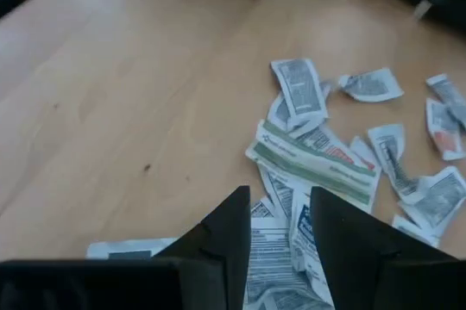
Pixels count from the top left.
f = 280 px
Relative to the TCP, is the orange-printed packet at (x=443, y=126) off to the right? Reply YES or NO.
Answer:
YES
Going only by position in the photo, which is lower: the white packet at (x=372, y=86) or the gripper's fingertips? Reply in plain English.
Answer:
In the photo, the gripper's fingertips appear lower than the white packet at (x=372, y=86).
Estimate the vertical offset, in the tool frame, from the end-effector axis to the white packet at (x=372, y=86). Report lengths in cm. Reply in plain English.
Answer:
Looks like 2.7 cm up.
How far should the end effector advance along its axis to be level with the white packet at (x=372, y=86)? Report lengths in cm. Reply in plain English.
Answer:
The white packet at (x=372, y=86): 14.2 cm.
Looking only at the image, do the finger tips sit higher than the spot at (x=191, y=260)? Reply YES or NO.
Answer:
YES.
